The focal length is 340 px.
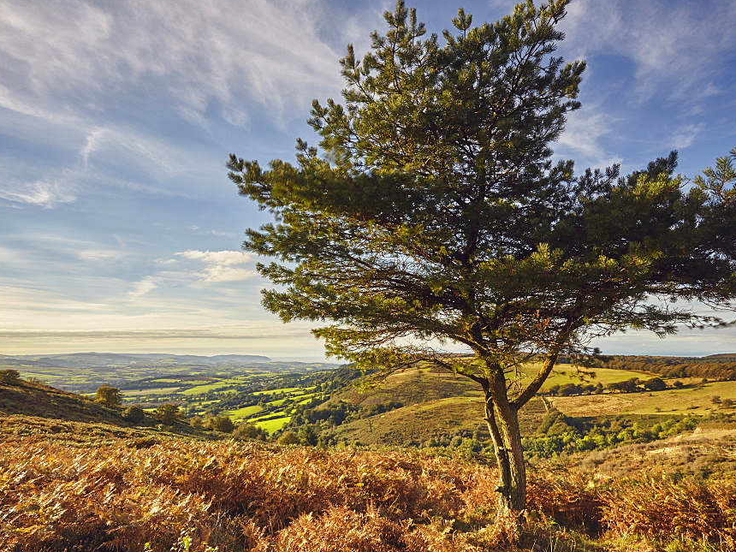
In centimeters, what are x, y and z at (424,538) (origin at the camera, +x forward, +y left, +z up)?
(498, -82, -380)

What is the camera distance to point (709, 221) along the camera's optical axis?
20.9 ft

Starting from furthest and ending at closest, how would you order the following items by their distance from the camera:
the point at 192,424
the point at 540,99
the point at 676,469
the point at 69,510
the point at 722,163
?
1. the point at 192,424
2. the point at 676,469
3. the point at 540,99
4. the point at 722,163
5. the point at 69,510

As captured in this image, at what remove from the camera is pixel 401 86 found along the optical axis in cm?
926

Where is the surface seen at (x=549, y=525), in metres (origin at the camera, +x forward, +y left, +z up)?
(7.50, -4.01, -5.50)

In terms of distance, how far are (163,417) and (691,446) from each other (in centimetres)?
5767

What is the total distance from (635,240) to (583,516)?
6.52 m

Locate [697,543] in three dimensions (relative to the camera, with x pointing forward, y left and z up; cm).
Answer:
(584, -577, -467)

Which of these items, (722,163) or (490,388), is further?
(490,388)

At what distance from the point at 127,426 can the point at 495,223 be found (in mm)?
46920

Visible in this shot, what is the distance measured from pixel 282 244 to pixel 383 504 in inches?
239

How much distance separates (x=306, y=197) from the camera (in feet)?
24.0

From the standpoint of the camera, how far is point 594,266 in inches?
246

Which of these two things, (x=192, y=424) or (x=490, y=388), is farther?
(x=192, y=424)

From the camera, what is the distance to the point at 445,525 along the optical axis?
635cm

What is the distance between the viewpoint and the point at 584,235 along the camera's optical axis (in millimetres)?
7366

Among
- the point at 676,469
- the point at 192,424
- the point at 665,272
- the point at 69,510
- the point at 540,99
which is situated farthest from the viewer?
the point at 192,424

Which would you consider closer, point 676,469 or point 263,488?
point 263,488

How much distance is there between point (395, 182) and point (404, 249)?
178cm

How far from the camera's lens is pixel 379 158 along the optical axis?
9633mm

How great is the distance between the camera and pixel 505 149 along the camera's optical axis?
8.38 m

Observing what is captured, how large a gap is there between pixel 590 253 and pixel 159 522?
8.43 meters

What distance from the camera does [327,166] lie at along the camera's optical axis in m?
7.82
